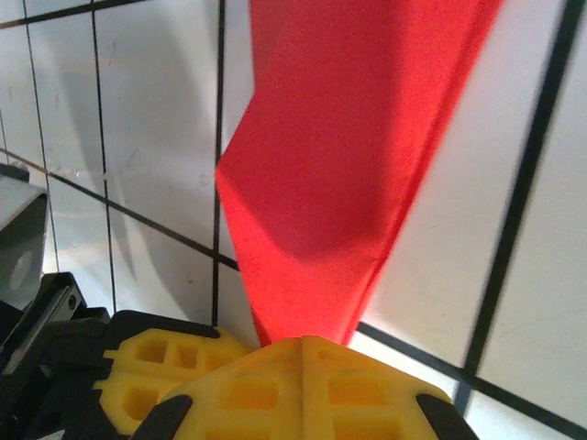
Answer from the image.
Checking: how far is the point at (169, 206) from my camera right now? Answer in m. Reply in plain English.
I'd estimate 0.166 meters.
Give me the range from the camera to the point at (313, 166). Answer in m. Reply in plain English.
Close to 0.105 meters.
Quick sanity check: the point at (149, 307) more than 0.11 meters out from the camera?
Yep
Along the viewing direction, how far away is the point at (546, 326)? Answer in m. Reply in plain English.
0.078 meters.
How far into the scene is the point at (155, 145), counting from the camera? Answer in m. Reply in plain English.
Close to 0.164 meters.
